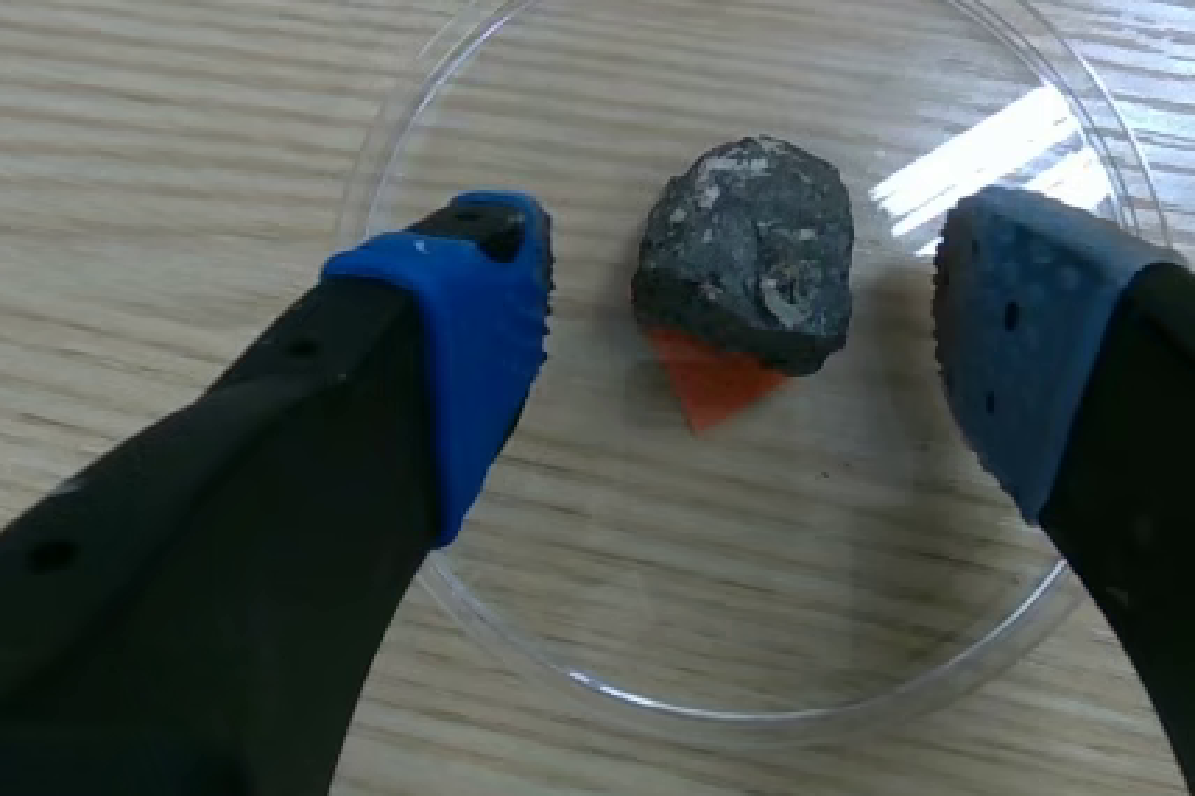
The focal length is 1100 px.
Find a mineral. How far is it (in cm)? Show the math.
Location: (746, 255)
Edge pixels: (722, 349), (792, 146)
Apparent span = √((792 − 722)² + (349 − 146)²) = 215 px
Physical span ≈ 2.3 cm
Depth = focal length × physical span / apparent span = 1100 × 2.3 / 215 = 11.8 cm
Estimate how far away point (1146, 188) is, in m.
0.131
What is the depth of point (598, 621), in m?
0.123
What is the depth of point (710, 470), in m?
0.126
